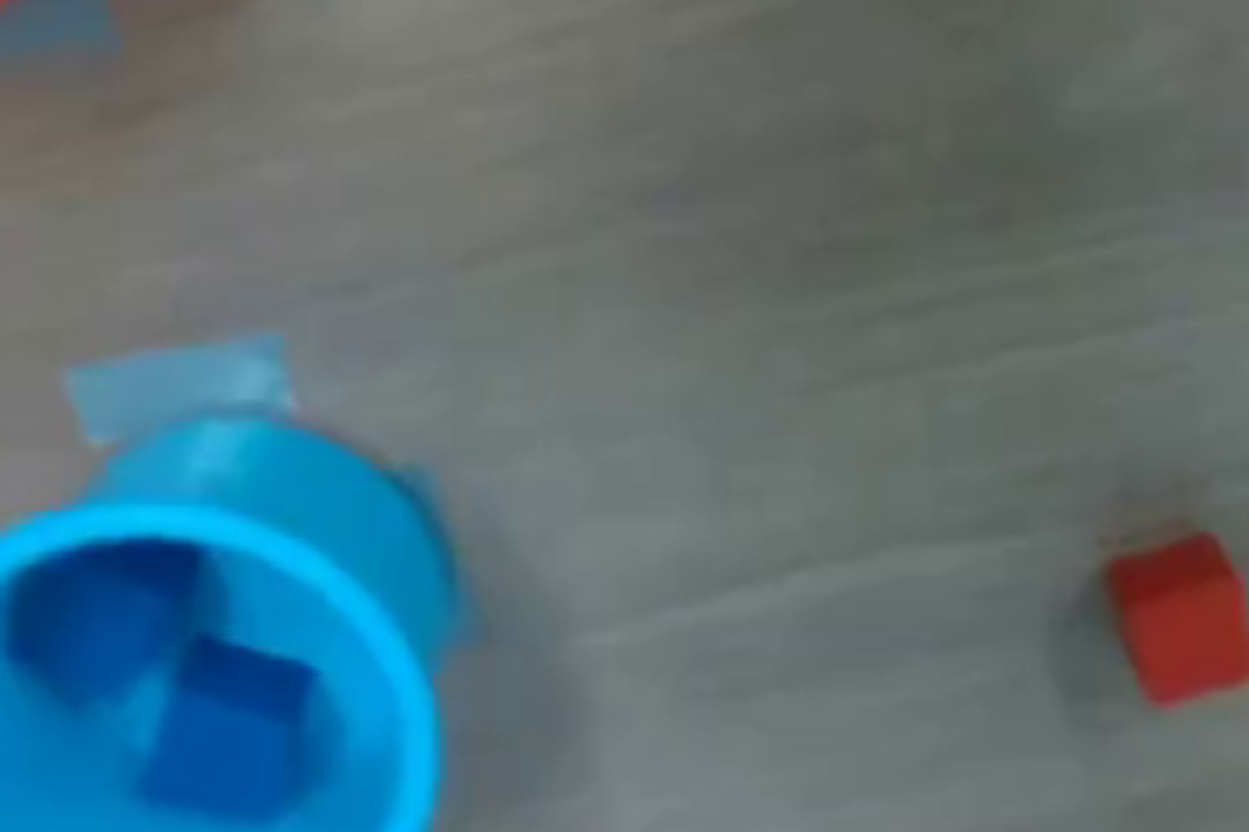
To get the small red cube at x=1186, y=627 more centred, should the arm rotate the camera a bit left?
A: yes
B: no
B
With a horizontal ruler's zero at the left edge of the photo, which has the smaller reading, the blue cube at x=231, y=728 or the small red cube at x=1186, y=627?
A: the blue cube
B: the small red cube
A
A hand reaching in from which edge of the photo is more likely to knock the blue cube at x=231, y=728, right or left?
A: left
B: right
A
